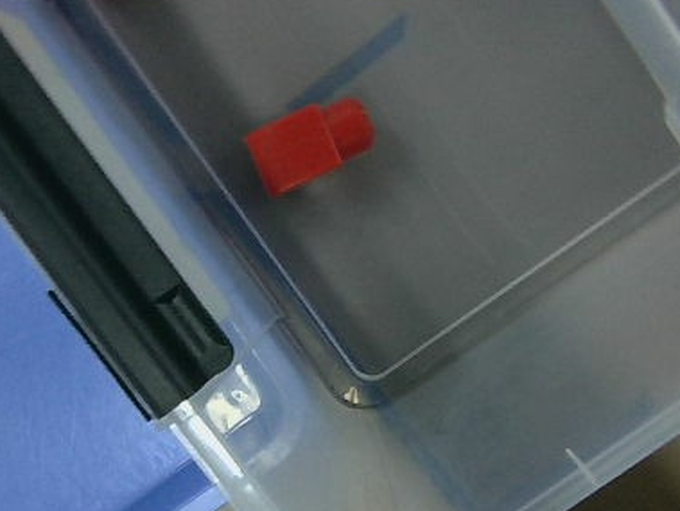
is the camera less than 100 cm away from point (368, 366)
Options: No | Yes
Yes

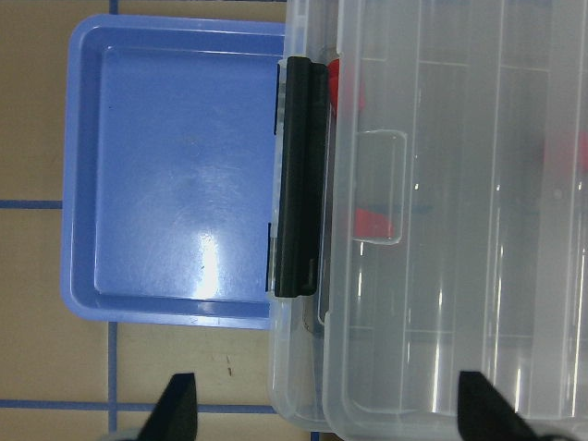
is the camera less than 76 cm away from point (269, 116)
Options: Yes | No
Yes

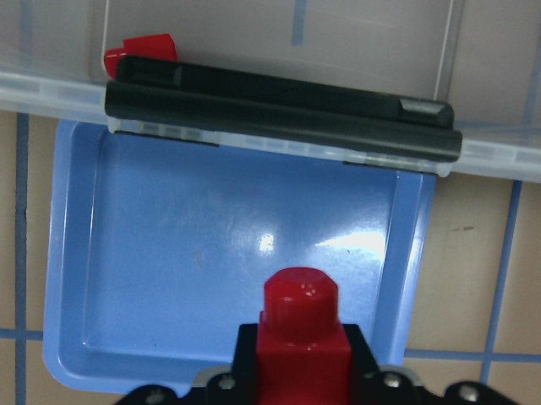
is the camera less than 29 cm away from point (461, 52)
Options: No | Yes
No

